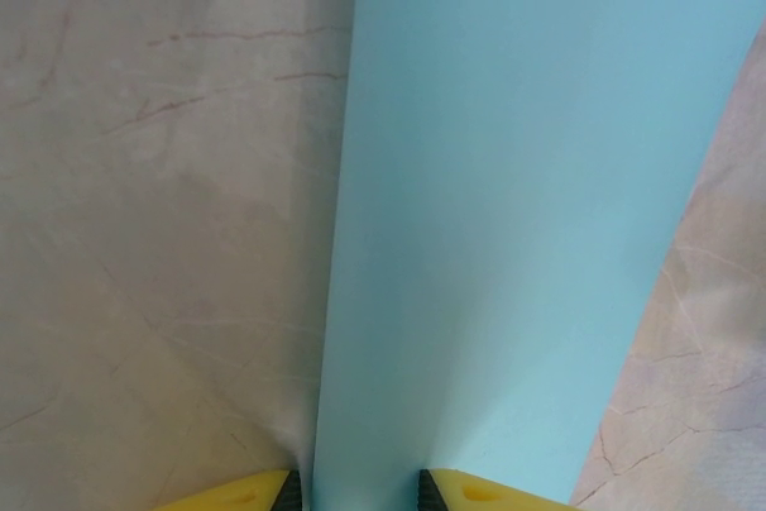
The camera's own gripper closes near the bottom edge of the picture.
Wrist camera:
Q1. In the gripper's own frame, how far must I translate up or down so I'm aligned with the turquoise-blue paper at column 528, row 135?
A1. up by 0.062 meters

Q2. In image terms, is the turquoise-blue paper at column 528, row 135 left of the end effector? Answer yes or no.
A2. no

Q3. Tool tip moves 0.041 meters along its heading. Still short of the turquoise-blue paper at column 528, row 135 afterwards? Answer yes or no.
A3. no

